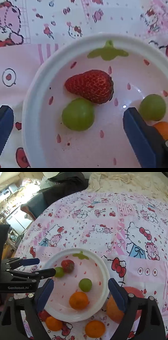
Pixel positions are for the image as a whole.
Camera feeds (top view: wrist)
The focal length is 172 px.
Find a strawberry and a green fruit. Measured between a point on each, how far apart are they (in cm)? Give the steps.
Strawberry: pixel (90, 86), depth ≈ 16.6 cm
Green fruit: pixel (78, 114), depth ≈ 15.5 cm
Difference in the image plane ≈ 2.8 cm
Depth difference = 16.6 - 15.5 = 1.1 cm
Distance = √(difference in the image plane² + depth difference²) = √(2.8² + 1.1²) = 3.0 cm
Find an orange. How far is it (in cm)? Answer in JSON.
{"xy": [167, 132], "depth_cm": 14.8}
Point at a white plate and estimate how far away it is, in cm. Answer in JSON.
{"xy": [33, 136], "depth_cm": 14.3}
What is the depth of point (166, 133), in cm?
14.8
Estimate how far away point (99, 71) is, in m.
0.171
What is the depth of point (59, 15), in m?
0.203
